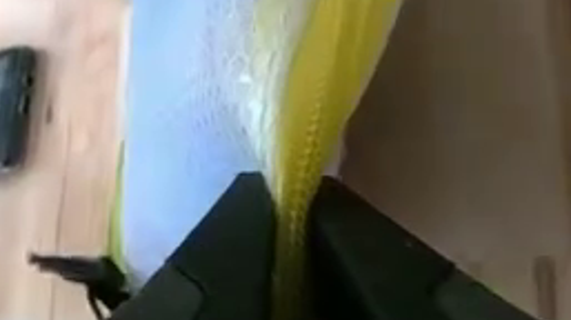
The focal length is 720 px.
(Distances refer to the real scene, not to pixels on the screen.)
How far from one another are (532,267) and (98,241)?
0.208m

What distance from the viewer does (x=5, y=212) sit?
410 mm

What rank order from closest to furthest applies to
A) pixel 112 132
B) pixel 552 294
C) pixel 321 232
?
pixel 321 232 < pixel 552 294 < pixel 112 132

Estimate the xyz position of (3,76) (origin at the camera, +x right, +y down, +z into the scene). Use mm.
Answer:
(-171, -50, 421)

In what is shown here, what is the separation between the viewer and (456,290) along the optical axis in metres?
0.074

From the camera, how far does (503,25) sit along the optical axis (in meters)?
0.201

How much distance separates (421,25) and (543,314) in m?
0.089

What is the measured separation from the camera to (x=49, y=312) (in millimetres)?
354

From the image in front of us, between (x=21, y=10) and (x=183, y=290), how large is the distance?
425mm

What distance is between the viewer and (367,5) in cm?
10.5

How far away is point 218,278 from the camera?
0.072m

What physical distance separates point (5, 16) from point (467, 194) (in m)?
0.370

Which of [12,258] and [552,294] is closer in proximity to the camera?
[552,294]

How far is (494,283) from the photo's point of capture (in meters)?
0.192

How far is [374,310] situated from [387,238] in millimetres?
16

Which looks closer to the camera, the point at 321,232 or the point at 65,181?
the point at 321,232

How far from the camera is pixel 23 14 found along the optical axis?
0.444 metres

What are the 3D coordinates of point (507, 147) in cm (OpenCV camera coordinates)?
(5.8, -0.4, 19.5)

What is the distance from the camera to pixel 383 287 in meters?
0.073

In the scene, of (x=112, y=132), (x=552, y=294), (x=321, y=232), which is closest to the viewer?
(x=321, y=232)

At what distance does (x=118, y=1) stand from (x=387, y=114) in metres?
0.189

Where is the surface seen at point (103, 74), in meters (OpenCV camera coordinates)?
(-0.093, -0.043, 0.356)

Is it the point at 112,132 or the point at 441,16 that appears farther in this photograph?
the point at 112,132
